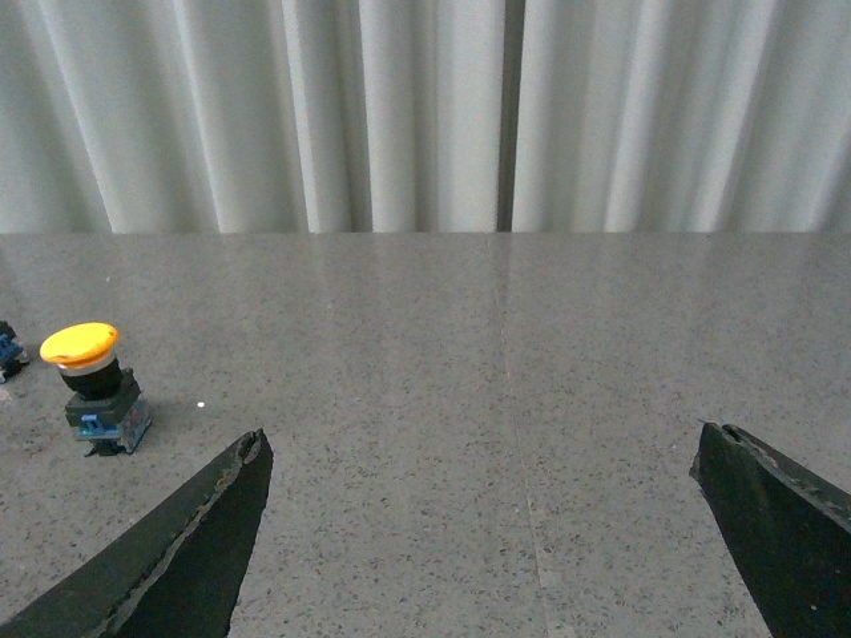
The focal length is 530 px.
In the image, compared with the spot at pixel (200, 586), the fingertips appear higher.
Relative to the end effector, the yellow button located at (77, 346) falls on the left.
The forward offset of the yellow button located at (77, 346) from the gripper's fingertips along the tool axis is 16.7 centimeters.
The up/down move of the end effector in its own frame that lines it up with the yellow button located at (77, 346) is 8.4 centimeters down.
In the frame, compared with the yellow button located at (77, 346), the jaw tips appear lower.
